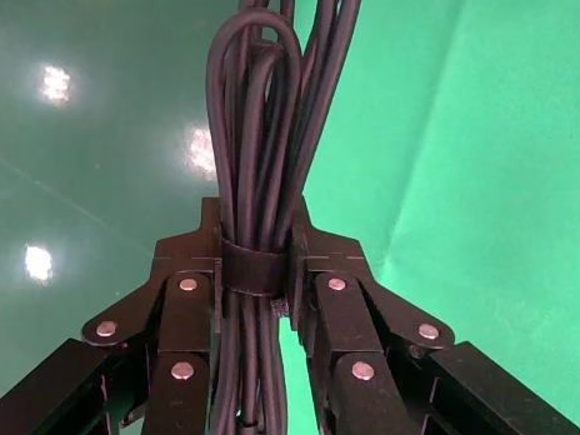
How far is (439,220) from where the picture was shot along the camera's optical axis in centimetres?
34.5

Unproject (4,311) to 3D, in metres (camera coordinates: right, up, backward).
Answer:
(-0.356, -0.118, -0.640)

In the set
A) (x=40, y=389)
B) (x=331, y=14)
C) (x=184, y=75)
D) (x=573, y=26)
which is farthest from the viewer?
(x=184, y=75)

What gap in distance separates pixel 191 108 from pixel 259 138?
29.1 centimetres

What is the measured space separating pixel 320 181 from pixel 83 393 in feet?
0.976

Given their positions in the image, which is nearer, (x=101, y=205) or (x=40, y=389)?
(x=40, y=389)

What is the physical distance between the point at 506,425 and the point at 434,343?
0.074 ft

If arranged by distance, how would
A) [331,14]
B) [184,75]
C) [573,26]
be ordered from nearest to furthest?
[331,14] < [573,26] < [184,75]

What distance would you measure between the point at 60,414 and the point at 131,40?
0.398m

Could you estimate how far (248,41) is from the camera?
0.135 metres

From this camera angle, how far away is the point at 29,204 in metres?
0.556

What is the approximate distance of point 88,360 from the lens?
9.6 cm

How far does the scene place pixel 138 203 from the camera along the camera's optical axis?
0.470 metres

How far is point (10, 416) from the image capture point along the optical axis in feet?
0.267

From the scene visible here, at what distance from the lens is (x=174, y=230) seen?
45.7 cm

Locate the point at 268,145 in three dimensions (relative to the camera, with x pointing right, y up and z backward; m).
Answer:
(-0.006, 0.019, -0.142)

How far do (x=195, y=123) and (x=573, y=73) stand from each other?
0.249 m

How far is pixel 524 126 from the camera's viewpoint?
310 millimetres

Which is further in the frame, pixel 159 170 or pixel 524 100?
pixel 159 170

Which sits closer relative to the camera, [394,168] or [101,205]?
[394,168]

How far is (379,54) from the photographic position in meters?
0.337

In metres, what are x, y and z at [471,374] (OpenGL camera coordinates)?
(0.032, -0.028, -0.101)

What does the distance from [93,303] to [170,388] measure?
49.0 centimetres
